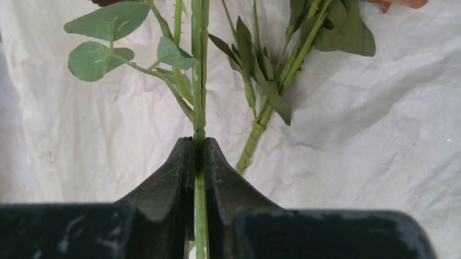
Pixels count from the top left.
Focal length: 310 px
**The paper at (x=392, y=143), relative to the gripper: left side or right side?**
right

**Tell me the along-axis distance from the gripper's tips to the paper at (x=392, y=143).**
approximately 2.0 centimetres

